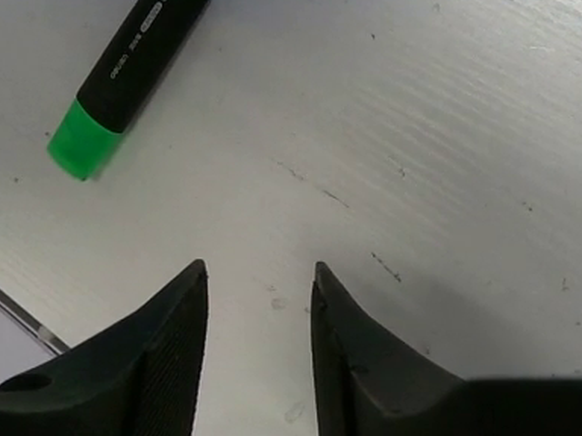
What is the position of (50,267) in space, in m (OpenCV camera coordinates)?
(-0.127, 0.026, 0.313)

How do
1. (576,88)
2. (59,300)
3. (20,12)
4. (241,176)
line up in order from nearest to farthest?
1. (576,88)
2. (241,176)
3. (20,12)
4. (59,300)

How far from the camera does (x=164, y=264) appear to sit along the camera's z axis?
0.28 meters

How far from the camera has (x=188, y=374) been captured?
4.73 inches

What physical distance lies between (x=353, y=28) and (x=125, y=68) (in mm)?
98

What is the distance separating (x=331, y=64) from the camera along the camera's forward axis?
0.23 metres

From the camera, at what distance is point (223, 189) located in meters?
0.26

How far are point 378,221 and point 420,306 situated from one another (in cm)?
3.8

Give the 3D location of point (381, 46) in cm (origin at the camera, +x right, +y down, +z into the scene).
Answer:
(3.3, -6.4, 21.8)

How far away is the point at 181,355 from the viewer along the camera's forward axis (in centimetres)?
11.1

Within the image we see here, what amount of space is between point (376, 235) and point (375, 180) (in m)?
0.02

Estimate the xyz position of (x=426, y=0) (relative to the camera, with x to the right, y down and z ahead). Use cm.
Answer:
(4.8, -7.7, 20.8)

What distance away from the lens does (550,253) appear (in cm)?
21.2

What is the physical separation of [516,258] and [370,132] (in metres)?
0.07

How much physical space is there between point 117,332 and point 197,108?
0.17 meters

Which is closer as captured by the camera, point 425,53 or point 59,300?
point 425,53

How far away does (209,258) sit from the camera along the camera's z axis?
27.1cm

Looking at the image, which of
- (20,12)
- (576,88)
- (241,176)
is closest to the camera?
(576,88)

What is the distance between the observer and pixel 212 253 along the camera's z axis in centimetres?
27.0

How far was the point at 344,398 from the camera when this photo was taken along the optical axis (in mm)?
76

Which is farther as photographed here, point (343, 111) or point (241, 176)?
point (241, 176)

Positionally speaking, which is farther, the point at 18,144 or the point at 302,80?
the point at 18,144

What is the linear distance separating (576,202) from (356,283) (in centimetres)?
8.8
